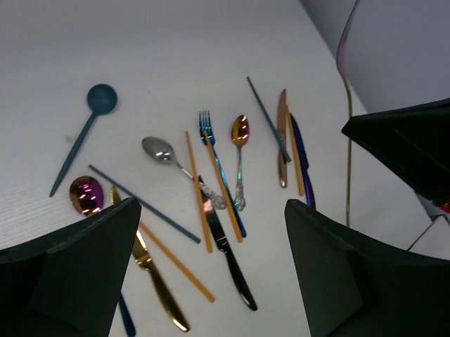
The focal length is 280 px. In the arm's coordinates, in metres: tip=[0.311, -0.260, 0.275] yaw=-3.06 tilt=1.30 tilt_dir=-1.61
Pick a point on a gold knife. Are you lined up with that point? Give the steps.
Gold knife: at (151, 270)
Spot straight below the gripper: (139, 252)
Error right in the image ≈ 0.017 m
Error up in the image ≈ -0.022 m
Image right, in the arm's axes = (cos(yaw), sin(yaw)) = (cos(-3.06), sin(-3.06)) = (-0.997, -0.082)
Image up, in the arm's axes = (-sin(yaw), cos(yaw)) = (0.082, -0.997)
Move = error right * image right + error up * image up = 0.017 * (-0.997, -0.082) + (-0.022) * (0.082, -0.997) = (-0.019, 0.021) m
New position = tip + move = (0.311, -0.260) + (-0.019, 0.021) = (0.292, -0.239) m
Distance to move = sqrt((-0.019)^2 + 0.021^2) = 0.028 m
Lined up (within 0.02 m)? 0.028 >= 0.02, so no
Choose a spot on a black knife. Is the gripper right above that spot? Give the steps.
Black knife: at (228, 260)
Spot straight below the gripper: (139, 252)
Error right in the image ≈ 0.128 m
Error up in the image ≈ -0.005 m
Image right, in the arm's axes = (cos(yaw), sin(yaw)) = (cos(-3.06), sin(-3.06)) = (-0.997, -0.082)
Image up, in the arm's axes = (-sin(yaw), cos(yaw)) = (0.082, -0.997)
Move = error right * image right + error up * image up = 0.128 * (-0.997, -0.082) + (-0.005) * (0.082, -0.997) = (-0.128, -0.006) m
New position = tip + move = (0.311, -0.260) + (-0.128, -0.006) = (0.183, -0.266) m
Distance to move = sqrt((-0.128)^2 + (-0.006)^2) = 0.128 m
Lined up (within 0.02 m)? 0.128 >= 0.02, so no
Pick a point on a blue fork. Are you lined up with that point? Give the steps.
Blue fork: at (205, 123)
Spot straight below the gripper: (139, 252)
Error right in the image ≈ 0.081 m
Error up in the image ≈ 0.212 m
Image right, in the arm's axes = (cos(yaw), sin(yaw)) = (cos(-3.06), sin(-3.06)) = (-0.997, -0.082)
Image up, in the arm's axes = (-sin(yaw), cos(yaw)) = (0.082, -0.997)
Move = error right * image right + error up * image up = 0.081 * (-0.997, -0.082) + 0.212 * (0.082, -0.997) = (-0.063, -0.218) m
New position = tip + move = (0.311, -0.260) + (-0.063, -0.218) = (0.248, -0.478) m
Distance to move = sqrt((-0.063)^2 + (-0.218)^2) = 0.227 m
Lined up (within 0.02 m)? 0.227 >= 0.02, so no
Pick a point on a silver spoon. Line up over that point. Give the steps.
Silver spoon: at (158, 149)
Spot straight below the gripper: (139, 252)
Error right in the image ≈ 0.007 m
Error up in the image ≈ 0.146 m
Image right, in the arm's axes = (cos(yaw), sin(yaw)) = (cos(-3.06), sin(-3.06)) = (-0.997, -0.082)
Image up, in the arm's axes = (-sin(yaw), cos(yaw)) = (0.082, -0.997)
Move = error right * image right + error up * image up = 0.007 * (-0.997, -0.082) + 0.146 * (0.082, -0.997) = (0.005, -0.146) m
New position = tip + move = (0.311, -0.260) + (0.005, -0.146) = (0.316, -0.406) m
Distance to move = sqrt(0.005^2 + (-0.146)^2) = 0.146 m
Already lined up (within 0.02 m)? 0.146 >= 0.02, so no
